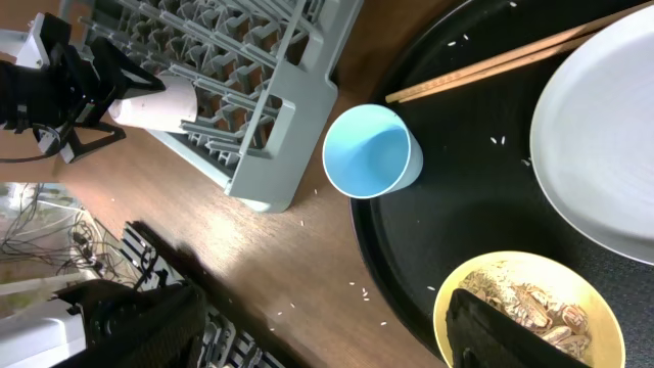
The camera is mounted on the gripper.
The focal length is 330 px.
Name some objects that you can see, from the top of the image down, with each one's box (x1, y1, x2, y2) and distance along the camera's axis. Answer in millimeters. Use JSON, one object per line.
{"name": "black round tray", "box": [351, 0, 654, 367], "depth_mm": 305}
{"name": "gray dish rack", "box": [79, 0, 363, 213], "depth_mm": 437}
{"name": "white plate", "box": [530, 7, 654, 264], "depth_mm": 261}
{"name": "wooden chopstick", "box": [400, 34, 596, 103], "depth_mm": 270}
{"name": "light blue cup", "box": [323, 104, 423, 199], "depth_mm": 328}
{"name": "yellow bowl", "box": [433, 251, 625, 368], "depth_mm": 228}

